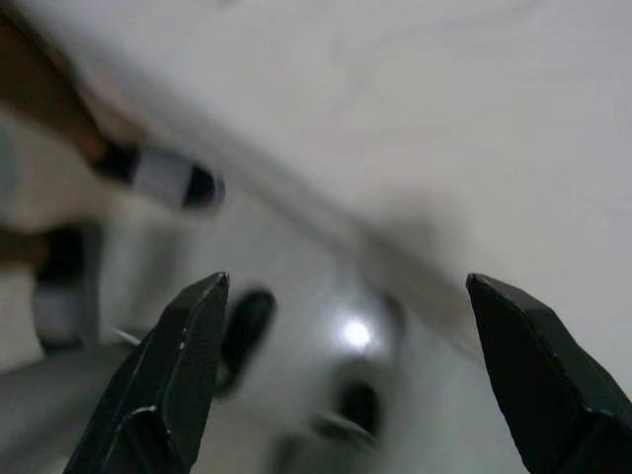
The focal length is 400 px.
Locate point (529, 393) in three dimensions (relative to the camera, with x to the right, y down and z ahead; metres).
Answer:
(0.043, 0.033, 0.081)

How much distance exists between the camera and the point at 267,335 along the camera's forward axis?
0.69 meters

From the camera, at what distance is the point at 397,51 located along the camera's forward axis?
0.26 m

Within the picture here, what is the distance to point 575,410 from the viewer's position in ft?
0.22

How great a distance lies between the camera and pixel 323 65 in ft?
0.87

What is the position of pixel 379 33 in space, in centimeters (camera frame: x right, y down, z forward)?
(4.1, -13.1, 26.1)

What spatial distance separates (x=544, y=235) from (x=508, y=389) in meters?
0.15

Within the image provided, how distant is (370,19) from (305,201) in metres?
0.13

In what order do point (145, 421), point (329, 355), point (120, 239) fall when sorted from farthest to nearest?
point (120, 239) → point (329, 355) → point (145, 421)

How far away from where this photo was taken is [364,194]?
0.787ft

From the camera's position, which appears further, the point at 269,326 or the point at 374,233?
the point at 269,326

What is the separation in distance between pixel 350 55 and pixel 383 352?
505 mm

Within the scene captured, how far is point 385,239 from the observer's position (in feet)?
0.76

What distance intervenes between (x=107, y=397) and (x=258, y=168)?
20.6cm

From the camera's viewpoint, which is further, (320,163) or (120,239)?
(120,239)

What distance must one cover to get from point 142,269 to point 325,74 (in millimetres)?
703

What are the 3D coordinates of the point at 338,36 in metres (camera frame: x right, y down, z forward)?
(0.014, -0.132, 0.267)

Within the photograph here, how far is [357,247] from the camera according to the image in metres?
0.24

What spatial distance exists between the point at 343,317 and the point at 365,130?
47.1 centimetres

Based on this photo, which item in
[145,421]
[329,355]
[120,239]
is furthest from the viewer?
[120,239]

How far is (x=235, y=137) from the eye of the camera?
0.27 m

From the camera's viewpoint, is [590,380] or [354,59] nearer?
[590,380]

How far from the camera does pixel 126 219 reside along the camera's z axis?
0.85 meters
